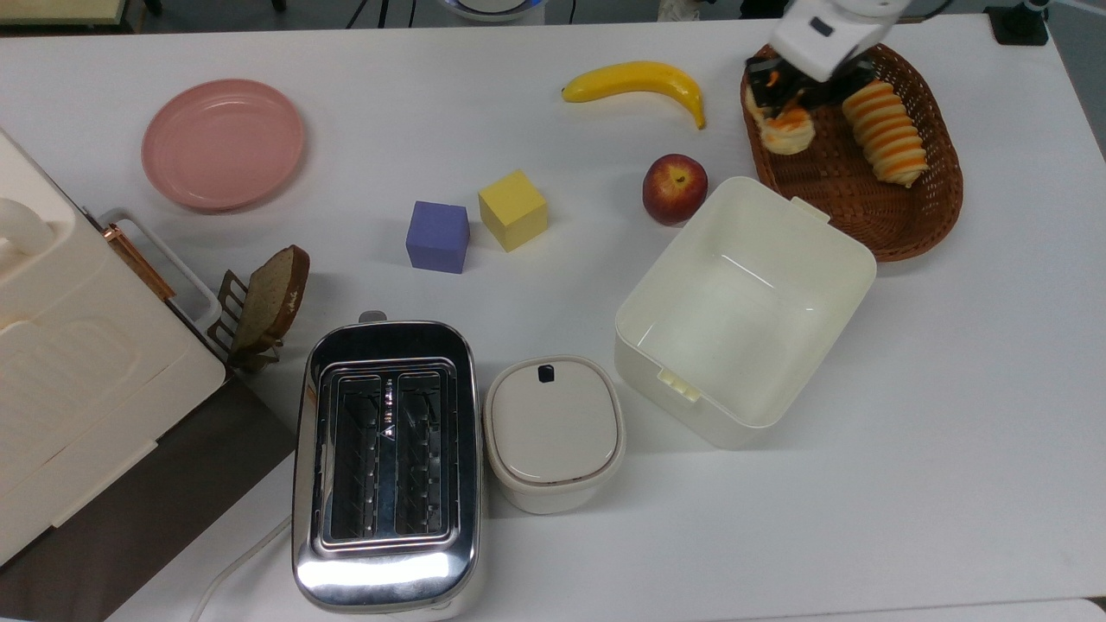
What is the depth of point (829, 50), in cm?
66.9
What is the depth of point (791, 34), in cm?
67.6
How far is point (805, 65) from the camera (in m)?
0.680
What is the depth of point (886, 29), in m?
0.693
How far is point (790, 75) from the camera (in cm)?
79.3
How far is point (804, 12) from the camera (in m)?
0.675
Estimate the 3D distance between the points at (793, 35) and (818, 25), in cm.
2.3
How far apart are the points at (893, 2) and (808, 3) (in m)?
0.069
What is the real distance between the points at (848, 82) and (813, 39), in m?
0.170
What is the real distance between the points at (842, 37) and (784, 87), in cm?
15.5
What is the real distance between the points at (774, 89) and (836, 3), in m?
0.181
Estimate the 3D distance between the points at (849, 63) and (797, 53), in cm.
9.3
